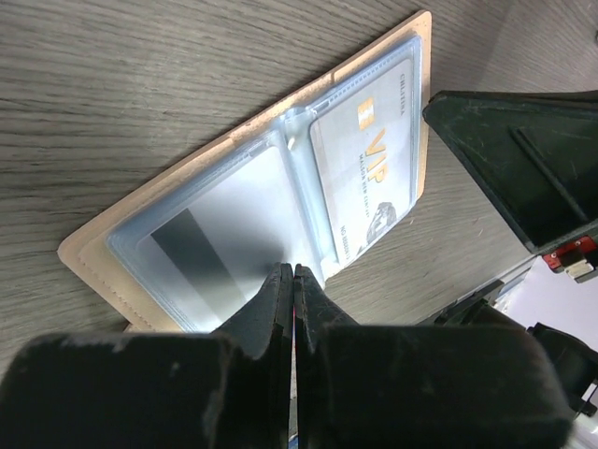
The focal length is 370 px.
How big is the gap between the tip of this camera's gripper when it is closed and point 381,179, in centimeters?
6.1

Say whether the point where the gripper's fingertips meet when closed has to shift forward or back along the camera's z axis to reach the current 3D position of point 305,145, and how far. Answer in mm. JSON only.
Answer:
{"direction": "back", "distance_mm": 19}

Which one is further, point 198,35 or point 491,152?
point 491,152

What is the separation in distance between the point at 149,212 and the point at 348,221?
0.09m

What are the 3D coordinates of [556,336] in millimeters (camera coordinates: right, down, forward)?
(282, 121, 399)

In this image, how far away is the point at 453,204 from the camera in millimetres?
274

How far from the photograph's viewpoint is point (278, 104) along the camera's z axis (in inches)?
4.73

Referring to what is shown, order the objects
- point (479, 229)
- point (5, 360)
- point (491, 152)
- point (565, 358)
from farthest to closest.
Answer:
1. point (565, 358)
2. point (479, 229)
3. point (491, 152)
4. point (5, 360)

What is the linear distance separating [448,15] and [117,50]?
14.3cm

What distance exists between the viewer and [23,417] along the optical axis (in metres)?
0.03

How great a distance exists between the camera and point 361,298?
9.61 inches

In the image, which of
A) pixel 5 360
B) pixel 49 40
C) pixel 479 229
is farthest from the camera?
pixel 479 229

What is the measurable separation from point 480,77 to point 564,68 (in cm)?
14.7

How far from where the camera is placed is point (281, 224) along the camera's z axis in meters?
0.14

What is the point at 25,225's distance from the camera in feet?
0.29

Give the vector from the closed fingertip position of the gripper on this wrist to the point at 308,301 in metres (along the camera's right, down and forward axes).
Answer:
(0.006, 0.002, -0.051)

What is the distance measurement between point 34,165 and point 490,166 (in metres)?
0.17

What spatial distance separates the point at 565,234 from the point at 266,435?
15.1cm

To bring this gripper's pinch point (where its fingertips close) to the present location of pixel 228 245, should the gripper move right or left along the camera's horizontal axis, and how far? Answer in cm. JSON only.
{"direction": "left", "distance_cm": 2.2}

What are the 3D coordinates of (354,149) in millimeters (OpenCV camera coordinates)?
(22, -31, 148)

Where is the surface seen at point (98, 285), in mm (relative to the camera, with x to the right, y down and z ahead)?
(-58, 17, 105)

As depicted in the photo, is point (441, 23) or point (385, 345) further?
point (441, 23)

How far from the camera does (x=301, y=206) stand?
5.64 inches

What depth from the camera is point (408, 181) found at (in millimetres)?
189

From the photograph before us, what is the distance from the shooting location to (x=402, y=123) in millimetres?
161

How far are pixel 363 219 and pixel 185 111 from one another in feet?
0.33
